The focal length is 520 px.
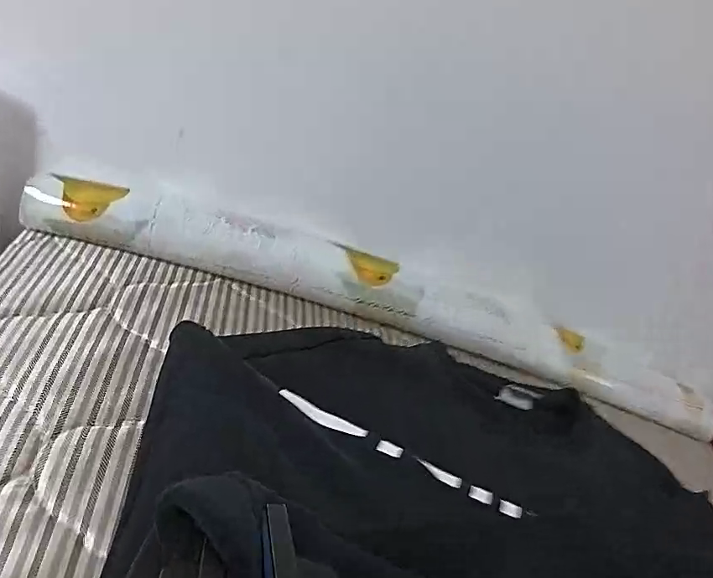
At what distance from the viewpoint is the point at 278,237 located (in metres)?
0.42

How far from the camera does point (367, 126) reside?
431 mm

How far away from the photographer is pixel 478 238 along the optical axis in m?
0.49

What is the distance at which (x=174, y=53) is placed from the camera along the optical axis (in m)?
0.37

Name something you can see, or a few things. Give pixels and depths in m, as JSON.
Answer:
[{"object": "black shirt", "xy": [461, 477], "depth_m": 0.305}, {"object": "white wall", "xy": [336, 16], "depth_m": 0.382}]

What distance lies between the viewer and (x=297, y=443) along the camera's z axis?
0.850ft

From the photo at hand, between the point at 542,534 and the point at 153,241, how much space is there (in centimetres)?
35.3

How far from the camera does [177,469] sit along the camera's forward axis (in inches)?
8.63

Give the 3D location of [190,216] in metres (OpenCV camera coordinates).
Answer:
(-0.130, -0.061, 0.398)

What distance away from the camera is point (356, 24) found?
15.23 inches

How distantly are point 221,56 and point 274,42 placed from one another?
0.146 feet

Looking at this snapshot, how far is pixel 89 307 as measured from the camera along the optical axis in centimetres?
31.8

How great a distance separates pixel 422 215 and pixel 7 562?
42.0 centimetres

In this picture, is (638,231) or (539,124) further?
(638,231)

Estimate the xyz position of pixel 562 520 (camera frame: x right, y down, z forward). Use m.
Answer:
(0.149, 0.148, 0.311)

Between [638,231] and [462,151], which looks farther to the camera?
[638,231]

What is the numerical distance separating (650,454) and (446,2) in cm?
46.0

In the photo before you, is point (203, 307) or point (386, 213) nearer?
point (203, 307)
